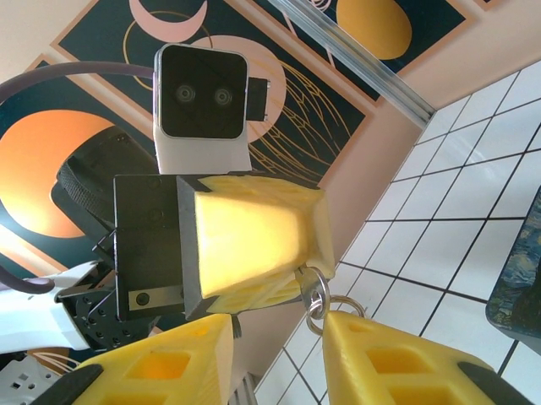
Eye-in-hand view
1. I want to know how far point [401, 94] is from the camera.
78.7 cm
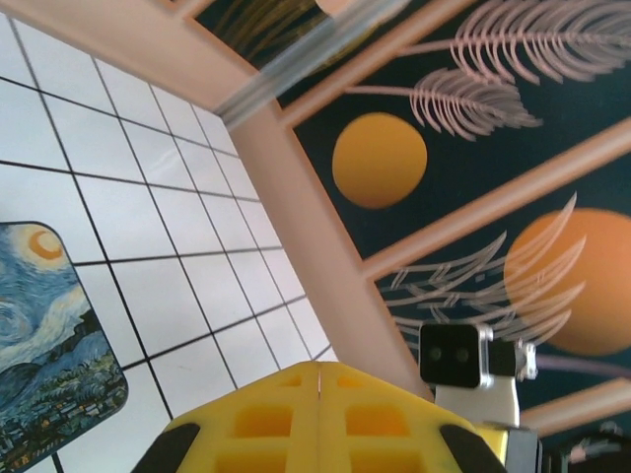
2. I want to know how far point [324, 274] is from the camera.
76.9 cm
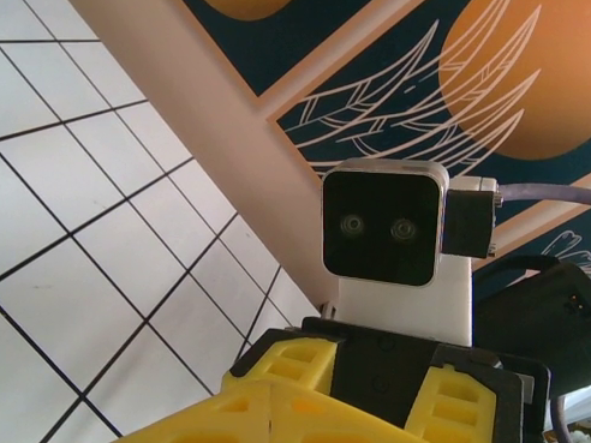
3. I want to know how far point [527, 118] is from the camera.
63.2 cm
